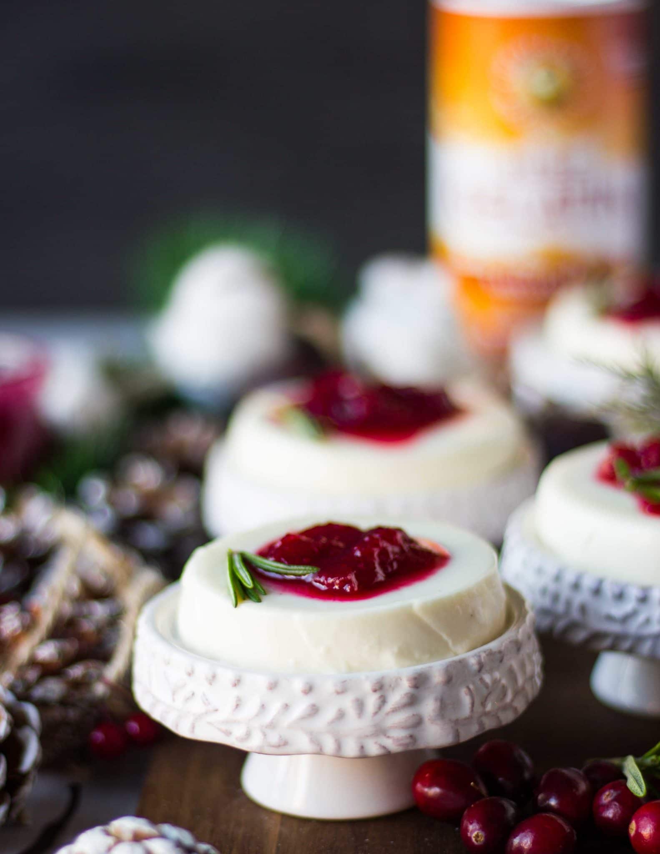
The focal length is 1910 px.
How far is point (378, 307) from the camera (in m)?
0.72
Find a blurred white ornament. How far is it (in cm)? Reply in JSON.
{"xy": [221, 324], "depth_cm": 71.3}
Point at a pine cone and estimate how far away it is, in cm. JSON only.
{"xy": [154, 492], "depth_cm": 62.7}
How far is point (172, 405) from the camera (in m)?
0.74
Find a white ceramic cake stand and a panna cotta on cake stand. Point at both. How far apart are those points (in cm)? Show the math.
White ceramic cake stand: pixel (335, 714), depth: about 44.8 cm
Panna cotta on cake stand: pixel (338, 657), depth: about 45.3 cm
Gap in the image plane: about 1.3 cm
Depth gap = 45.3 - 44.8 = 0.5 cm
Distance = sqrt(gap in the image plane^2 + depth gap^2) = sqrt(1.3^2 + 0.5^2) = 1.4 cm
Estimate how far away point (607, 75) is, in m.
0.71
